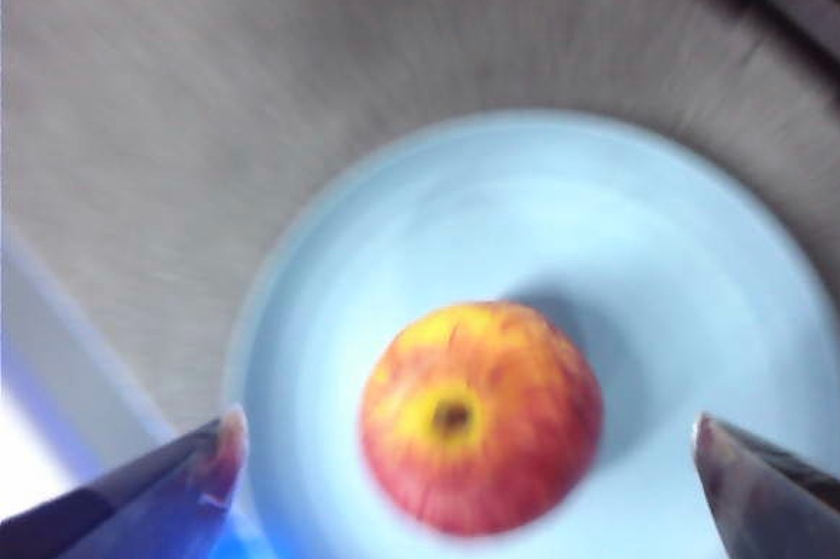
From the lens, the apple is about 17 cm away.
From the lens, the plate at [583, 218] is about 23 cm away.
To grasp the plate, the jaws have to slide right.
